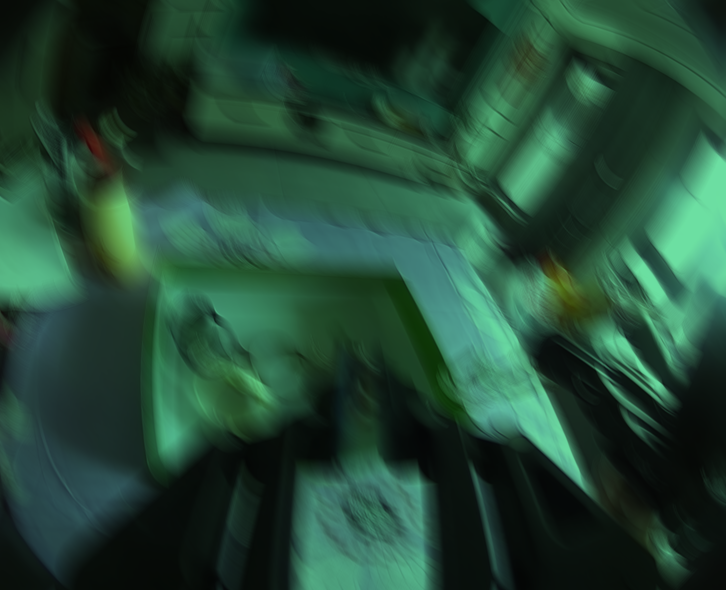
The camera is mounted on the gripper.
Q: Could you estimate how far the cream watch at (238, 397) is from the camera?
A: 23.3 cm
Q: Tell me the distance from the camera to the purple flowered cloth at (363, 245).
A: 49.3 cm
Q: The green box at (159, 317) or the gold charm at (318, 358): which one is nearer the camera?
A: The green box
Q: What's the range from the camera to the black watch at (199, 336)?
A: 25.8 cm
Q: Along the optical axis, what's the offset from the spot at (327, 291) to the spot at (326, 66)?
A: 111.5 cm
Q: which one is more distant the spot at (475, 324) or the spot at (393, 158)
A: The spot at (393, 158)
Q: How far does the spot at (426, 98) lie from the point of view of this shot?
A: 182.3 cm
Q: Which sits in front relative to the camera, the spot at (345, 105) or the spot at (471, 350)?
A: The spot at (471, 350)
